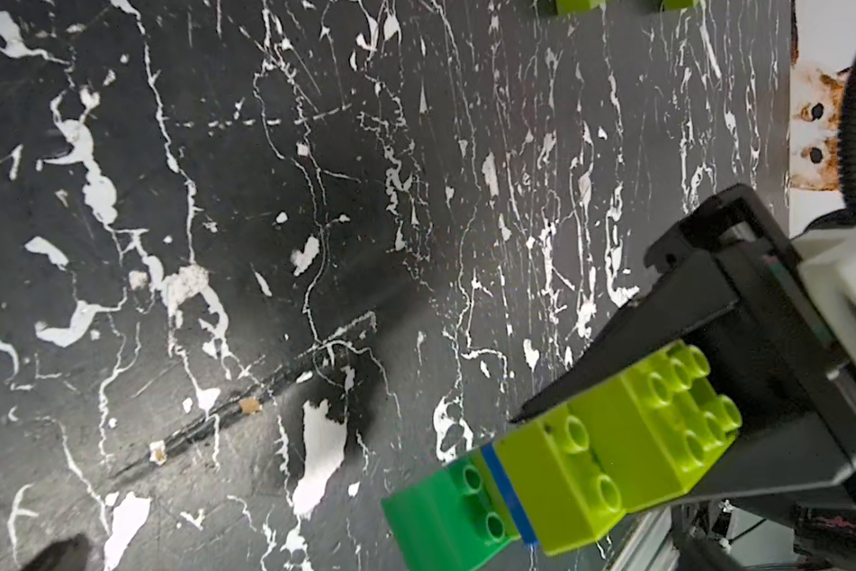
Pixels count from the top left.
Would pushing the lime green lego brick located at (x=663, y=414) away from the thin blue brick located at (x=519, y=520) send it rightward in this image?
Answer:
yes
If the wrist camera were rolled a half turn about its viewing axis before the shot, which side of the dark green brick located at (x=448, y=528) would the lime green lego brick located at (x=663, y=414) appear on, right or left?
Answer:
left
